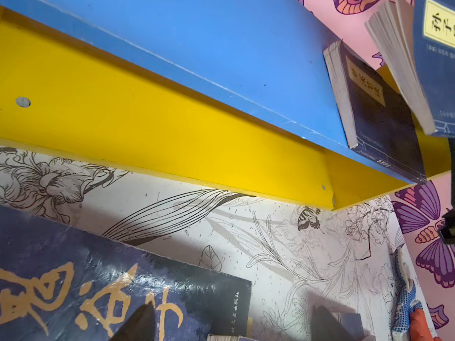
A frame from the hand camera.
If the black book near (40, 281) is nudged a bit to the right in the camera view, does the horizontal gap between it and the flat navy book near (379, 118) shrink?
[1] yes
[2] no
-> [1] yes
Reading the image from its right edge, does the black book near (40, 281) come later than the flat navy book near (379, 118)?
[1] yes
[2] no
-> [1] yes
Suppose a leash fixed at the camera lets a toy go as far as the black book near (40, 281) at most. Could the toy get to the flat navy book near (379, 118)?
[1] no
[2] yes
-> [1] no
